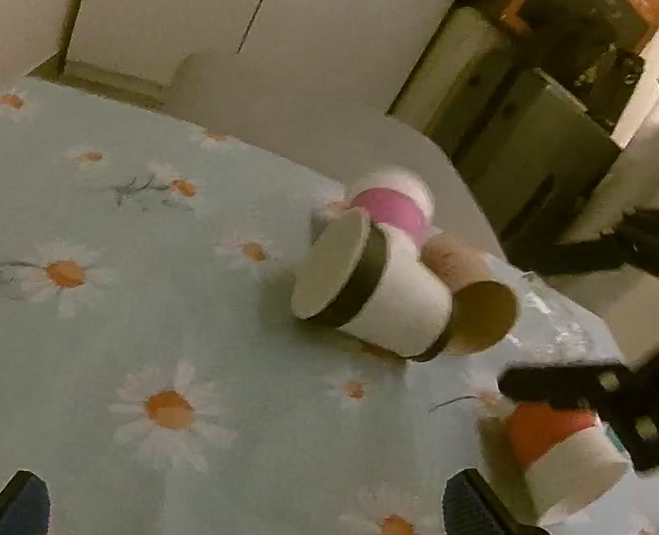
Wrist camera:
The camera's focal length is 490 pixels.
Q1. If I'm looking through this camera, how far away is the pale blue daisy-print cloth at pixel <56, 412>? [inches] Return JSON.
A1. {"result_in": 7.2}

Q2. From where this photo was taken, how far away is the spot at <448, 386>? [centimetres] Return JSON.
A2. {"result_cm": 33.9}

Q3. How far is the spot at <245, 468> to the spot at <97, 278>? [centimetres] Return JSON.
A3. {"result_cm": 13.1}

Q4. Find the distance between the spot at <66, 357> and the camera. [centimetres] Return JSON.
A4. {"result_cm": 20.5}

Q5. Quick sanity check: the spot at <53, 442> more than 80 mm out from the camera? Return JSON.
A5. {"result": true}

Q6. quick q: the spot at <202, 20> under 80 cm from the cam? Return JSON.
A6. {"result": false}

